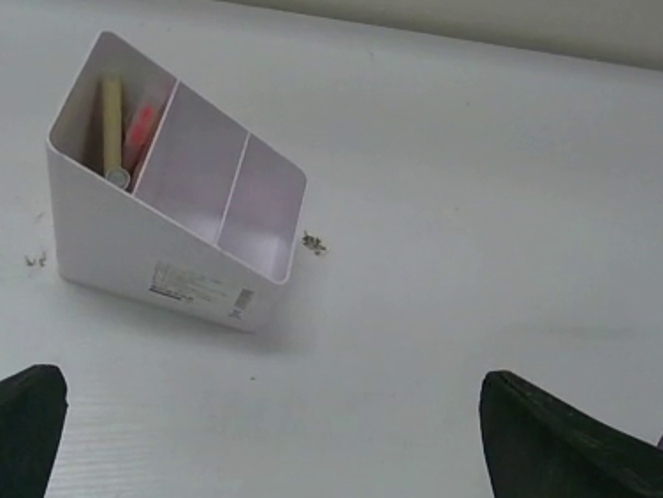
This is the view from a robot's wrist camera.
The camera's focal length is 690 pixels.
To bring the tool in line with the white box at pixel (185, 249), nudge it left.
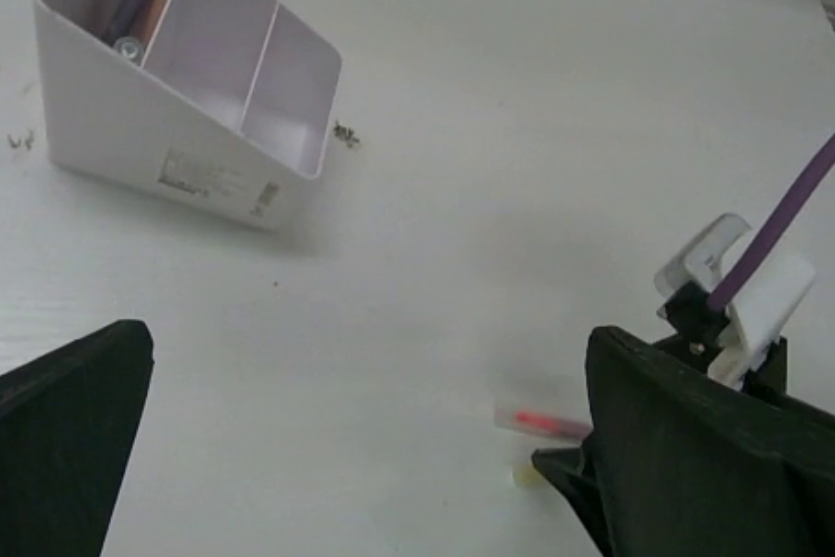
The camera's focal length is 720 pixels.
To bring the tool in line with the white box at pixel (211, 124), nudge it left.
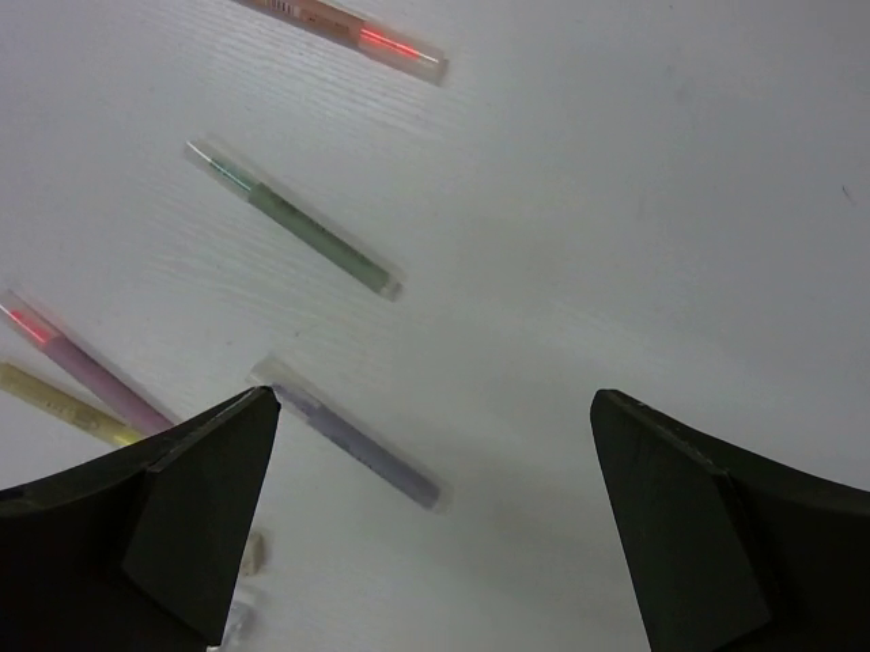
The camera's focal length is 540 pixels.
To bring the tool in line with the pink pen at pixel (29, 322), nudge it left.
